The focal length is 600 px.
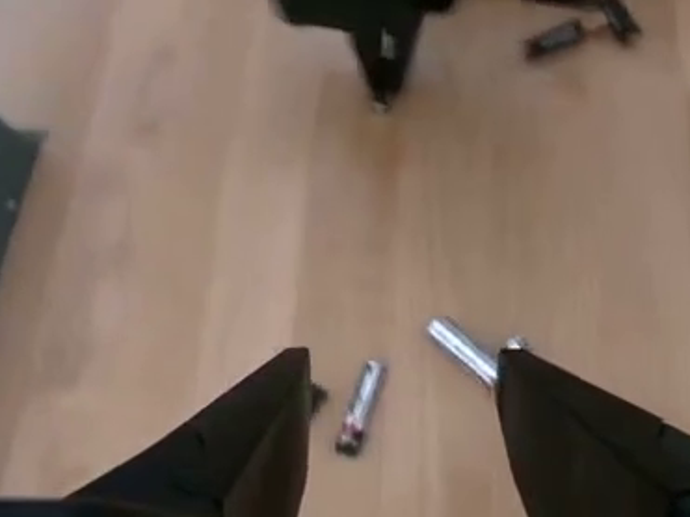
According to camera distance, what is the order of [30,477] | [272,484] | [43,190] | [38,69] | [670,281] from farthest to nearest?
[38,69], [43,190], [30,477], [670,281], [272,484]

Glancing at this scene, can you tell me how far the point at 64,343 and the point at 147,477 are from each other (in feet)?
0.922

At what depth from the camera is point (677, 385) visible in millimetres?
243

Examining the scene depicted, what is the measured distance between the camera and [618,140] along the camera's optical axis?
11.24 inches

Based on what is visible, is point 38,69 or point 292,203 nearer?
point 292,203

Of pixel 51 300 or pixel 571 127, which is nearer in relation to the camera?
pixel 571 127

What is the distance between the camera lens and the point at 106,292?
317 millimetres

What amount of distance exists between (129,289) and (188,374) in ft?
0.194

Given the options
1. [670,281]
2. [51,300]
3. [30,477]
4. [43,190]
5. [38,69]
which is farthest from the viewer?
[38,69]

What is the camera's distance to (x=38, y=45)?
390 mm

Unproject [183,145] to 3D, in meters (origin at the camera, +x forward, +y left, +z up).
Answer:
(0.339, 0.090, 0.062)

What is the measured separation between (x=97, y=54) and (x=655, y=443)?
1.280 ft

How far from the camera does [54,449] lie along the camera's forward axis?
0.293 m

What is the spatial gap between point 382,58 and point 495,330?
0.471 ft

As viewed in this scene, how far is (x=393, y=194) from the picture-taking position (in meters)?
0.301

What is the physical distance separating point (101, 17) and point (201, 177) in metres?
0.145

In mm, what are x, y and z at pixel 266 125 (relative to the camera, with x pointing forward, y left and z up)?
(331, 42, 72)

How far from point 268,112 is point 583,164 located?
167 mm

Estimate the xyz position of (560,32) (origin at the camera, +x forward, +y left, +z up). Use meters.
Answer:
(0.306, -0.110, 0.116)

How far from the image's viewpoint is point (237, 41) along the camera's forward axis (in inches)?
14.01

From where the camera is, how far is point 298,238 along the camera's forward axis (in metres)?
0.304

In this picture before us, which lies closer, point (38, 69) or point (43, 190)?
point (43, 190)

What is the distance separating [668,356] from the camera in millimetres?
248
